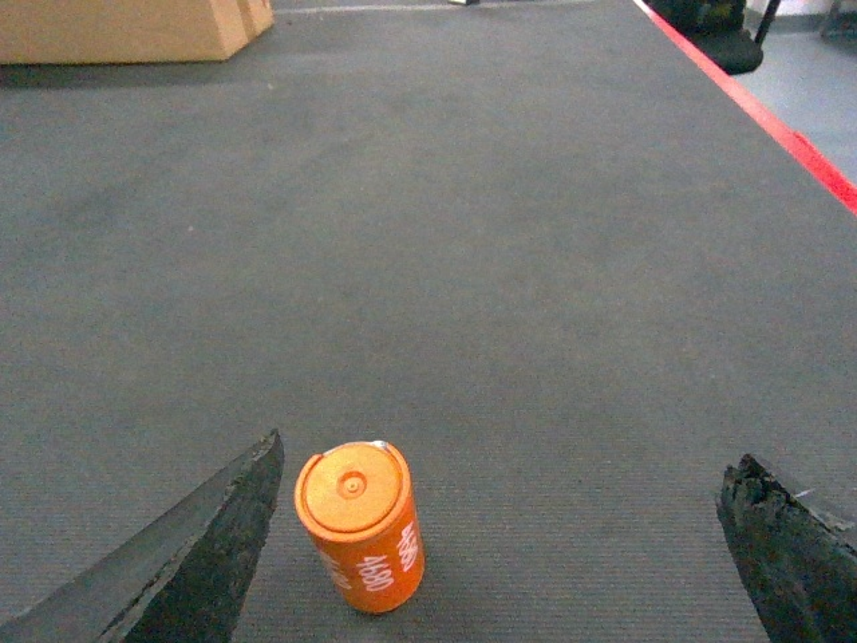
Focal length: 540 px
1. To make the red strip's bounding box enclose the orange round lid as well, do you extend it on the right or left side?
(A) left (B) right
(A)
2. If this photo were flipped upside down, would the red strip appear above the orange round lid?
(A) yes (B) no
(B)
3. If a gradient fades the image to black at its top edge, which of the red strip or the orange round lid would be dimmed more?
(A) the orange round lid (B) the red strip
(B)
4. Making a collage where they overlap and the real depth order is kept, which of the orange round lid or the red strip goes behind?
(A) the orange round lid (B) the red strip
(B)
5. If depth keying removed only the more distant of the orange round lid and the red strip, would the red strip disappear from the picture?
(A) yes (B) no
(A)
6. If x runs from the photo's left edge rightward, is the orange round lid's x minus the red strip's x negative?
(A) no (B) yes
(B)
